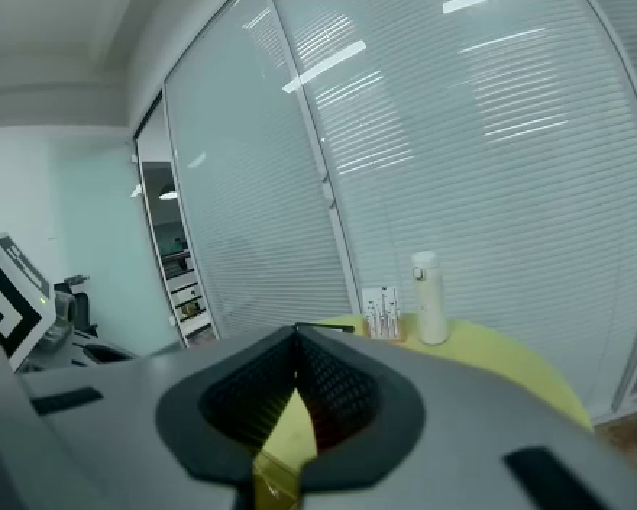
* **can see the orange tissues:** No
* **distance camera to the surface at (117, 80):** 1159 millimeters
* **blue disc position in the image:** Not in frame
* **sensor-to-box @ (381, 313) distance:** 532 millimeters
